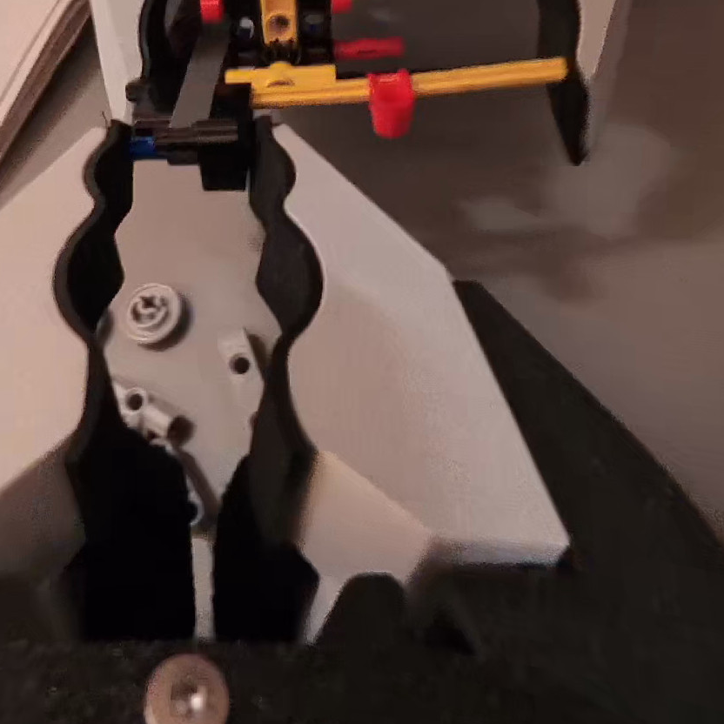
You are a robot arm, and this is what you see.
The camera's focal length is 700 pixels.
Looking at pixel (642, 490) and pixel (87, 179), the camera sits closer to pixel (642, 490).
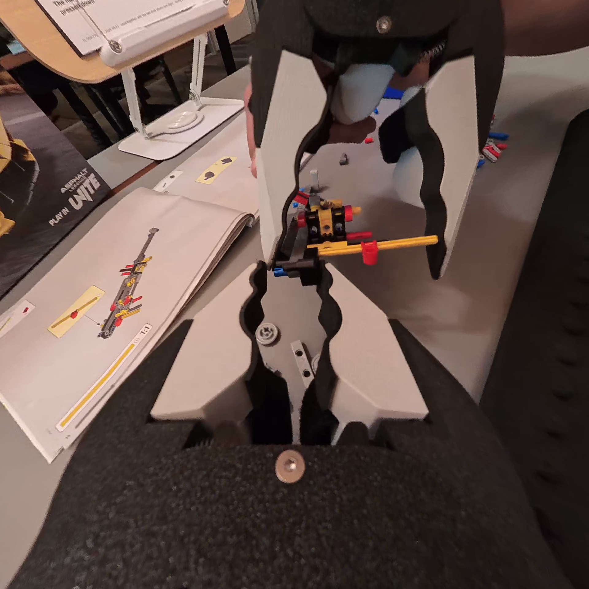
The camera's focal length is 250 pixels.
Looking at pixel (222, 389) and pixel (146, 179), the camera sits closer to pixel (222, 389).
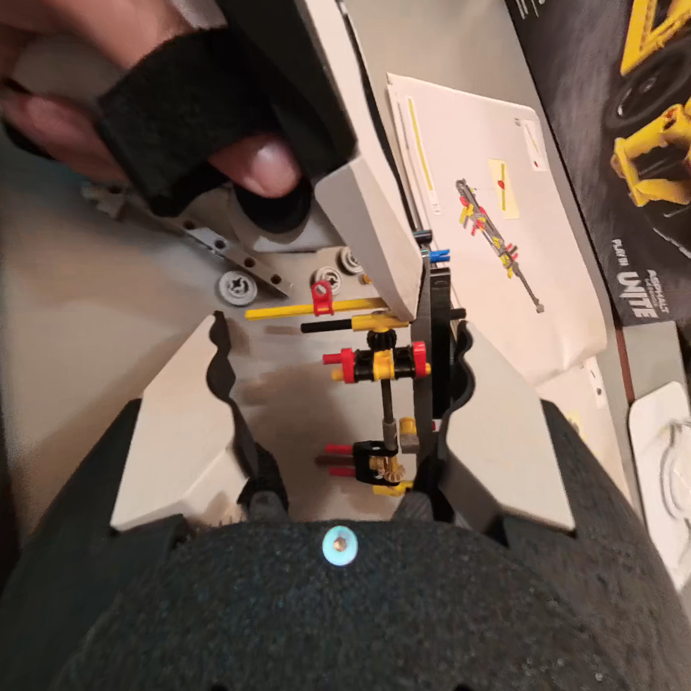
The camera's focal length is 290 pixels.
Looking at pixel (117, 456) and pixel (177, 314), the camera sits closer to pixel (117, 456).
